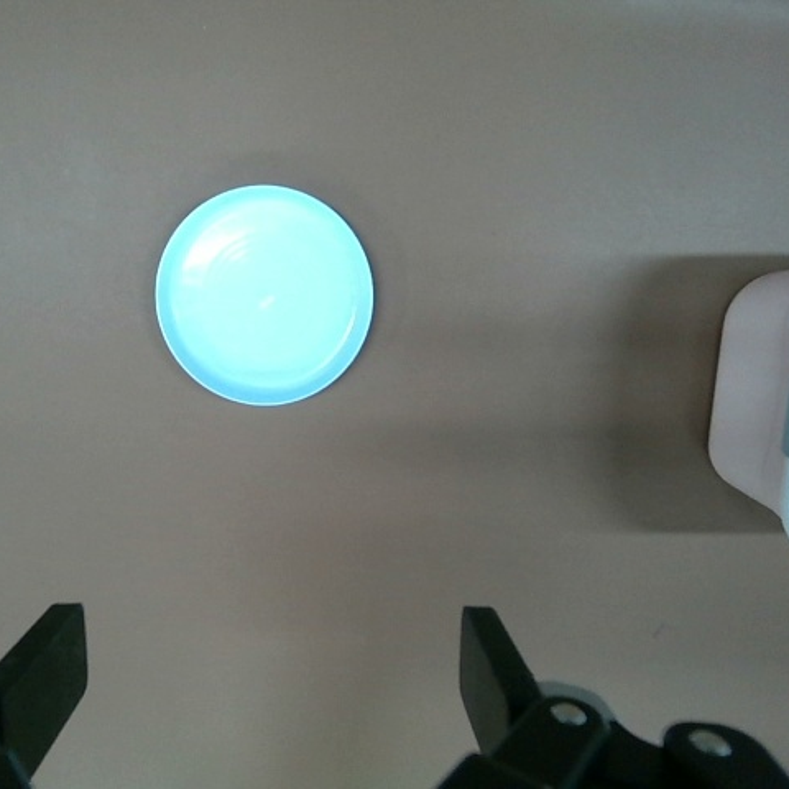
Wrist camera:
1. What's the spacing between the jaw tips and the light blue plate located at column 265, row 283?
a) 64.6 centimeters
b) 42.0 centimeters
b
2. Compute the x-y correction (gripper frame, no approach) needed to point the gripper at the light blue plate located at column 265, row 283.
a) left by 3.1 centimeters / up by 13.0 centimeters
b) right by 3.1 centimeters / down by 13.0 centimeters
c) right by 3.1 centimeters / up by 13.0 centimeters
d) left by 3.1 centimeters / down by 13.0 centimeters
a
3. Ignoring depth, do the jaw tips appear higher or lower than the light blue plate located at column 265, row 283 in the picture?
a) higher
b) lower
b
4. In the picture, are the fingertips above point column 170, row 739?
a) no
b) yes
b
